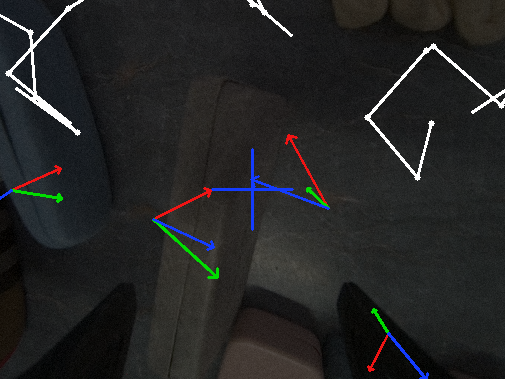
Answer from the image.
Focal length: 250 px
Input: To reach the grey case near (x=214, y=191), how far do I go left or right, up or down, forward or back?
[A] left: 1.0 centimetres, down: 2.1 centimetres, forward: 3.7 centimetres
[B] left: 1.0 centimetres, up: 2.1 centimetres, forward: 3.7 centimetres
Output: B
